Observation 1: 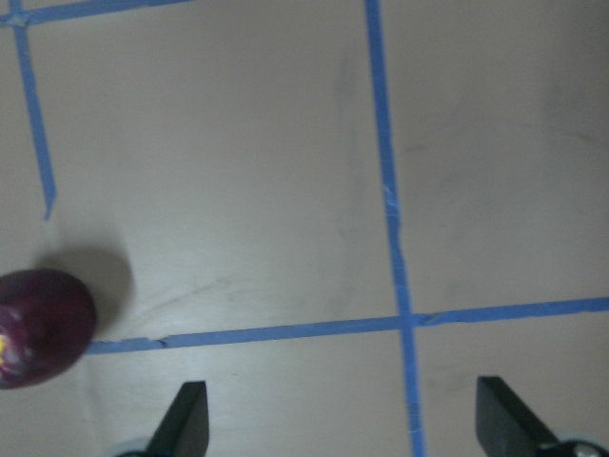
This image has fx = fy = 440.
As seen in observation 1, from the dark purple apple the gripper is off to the right.
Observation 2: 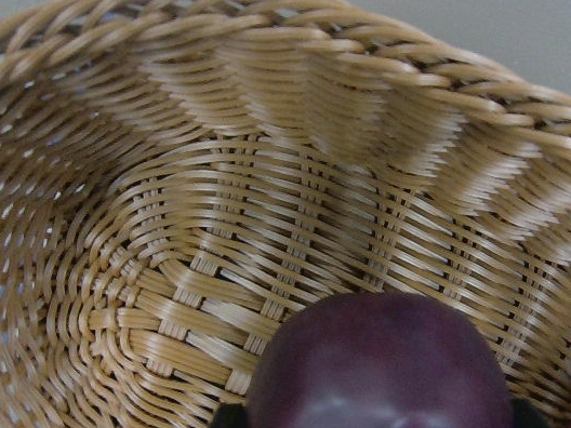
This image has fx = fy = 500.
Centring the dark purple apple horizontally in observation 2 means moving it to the left.
